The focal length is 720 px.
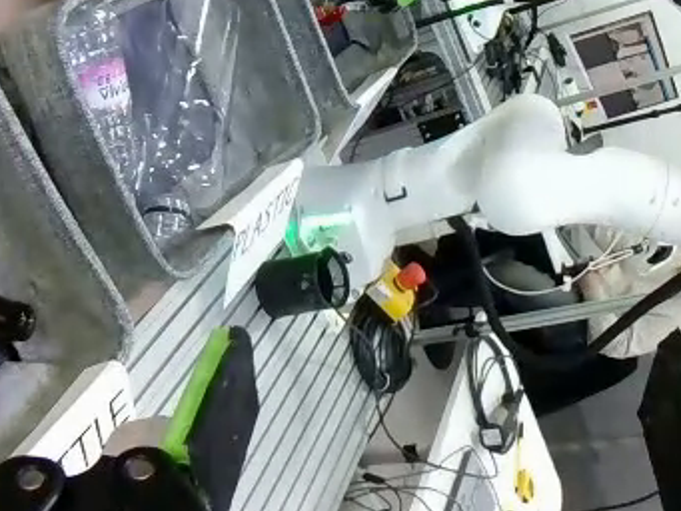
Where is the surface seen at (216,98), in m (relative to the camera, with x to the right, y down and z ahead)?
(-0.129, -0.159, 0.723)

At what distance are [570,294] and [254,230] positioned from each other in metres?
1.79

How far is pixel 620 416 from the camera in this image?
3079 mm

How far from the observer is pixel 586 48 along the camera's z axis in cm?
273.7

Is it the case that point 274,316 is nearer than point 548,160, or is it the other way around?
point 548,160

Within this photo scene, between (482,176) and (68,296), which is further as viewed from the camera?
(482,176)

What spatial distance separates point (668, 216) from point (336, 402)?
0.56 m

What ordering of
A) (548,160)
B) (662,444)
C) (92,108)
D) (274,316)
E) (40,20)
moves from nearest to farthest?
(662,444), (40,20), (92,108), (548,160), (274,316)

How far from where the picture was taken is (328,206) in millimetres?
1043

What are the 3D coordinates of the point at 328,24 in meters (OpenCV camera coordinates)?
(-0.019, -0.307, 0.933)

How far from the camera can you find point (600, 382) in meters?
2.79

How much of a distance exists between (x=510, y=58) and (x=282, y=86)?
174.4cm

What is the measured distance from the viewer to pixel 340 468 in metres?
1.06

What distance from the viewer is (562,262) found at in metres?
2.22

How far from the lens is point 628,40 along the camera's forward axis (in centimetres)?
264.7

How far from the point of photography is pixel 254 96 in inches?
28.81

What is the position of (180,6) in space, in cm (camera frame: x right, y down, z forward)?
(-16.3, -24.4, 67.9)

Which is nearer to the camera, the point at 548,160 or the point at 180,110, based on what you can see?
the point at 180,110

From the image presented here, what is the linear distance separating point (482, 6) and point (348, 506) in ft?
4.63

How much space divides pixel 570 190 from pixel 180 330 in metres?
0.50

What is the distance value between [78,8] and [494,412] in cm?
107.8

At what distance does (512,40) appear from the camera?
2316mm

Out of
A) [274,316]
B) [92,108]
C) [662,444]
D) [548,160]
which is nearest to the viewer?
[662,444]
